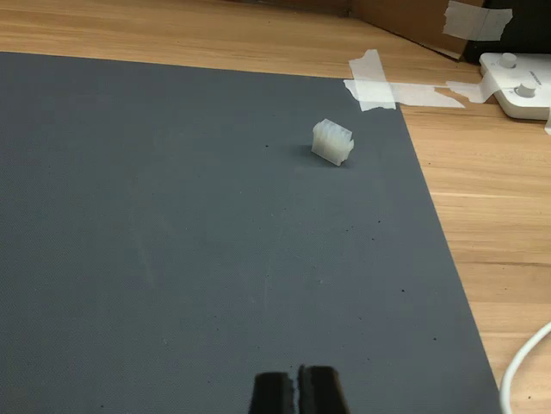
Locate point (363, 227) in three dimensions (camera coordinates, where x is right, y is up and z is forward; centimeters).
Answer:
(5.6, -1.2, 33.6)

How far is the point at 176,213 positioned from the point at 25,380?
12.4cm

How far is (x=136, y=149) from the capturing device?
1.189 feet

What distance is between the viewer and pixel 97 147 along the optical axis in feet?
1.181

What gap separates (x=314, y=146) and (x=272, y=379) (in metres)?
0.287

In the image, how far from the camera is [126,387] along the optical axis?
248 millimetres

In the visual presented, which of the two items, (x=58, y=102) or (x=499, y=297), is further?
(x=58, y=102)

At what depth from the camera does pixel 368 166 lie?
1.239ft

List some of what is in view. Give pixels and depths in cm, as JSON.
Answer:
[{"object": "single terminal", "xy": [333, 142], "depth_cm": 36.4}, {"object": "mat", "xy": [190, 242], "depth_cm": 31.1}]

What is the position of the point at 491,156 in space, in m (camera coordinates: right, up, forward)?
(0.164, 0.039, 0.404)

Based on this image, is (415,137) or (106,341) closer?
(106,341)

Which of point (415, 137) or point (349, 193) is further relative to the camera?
point (415, 137)

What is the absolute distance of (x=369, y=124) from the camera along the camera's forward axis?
0.414 metres

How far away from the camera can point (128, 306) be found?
277 millimetres

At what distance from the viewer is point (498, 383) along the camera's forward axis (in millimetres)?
272

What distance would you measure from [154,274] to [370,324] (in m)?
0.123

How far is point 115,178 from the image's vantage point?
0.341 m

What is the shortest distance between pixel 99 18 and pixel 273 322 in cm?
34.7
